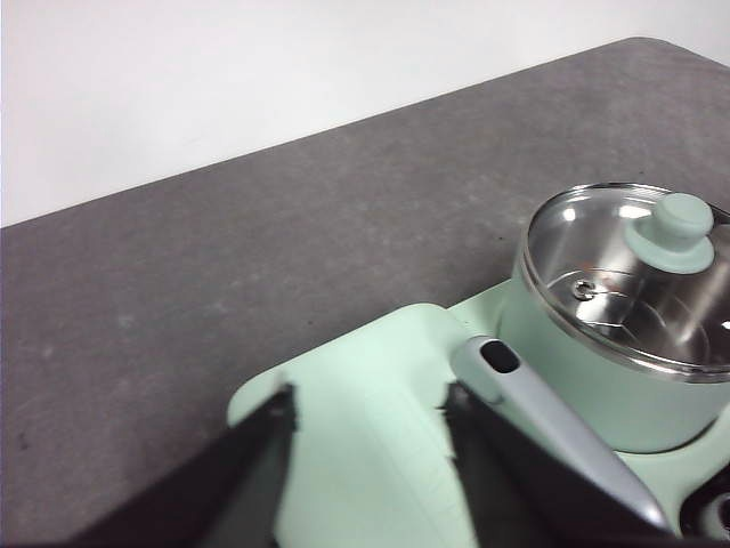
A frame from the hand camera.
Q1. Side of the lid knob seen at (670, 240) with respect to the end effector: left or right? Use a full sentence.
A1. Aligning the TCP with the lid knob seen at (670, 240) requires a shift to the right.

Q2. I'd like the distance from the camera to the lid knob seen at (670, 240). Use a full sentence.
A2. In this image, the depth of the lid knob seen at (670, 240) is roughly 29.2 centimeters.

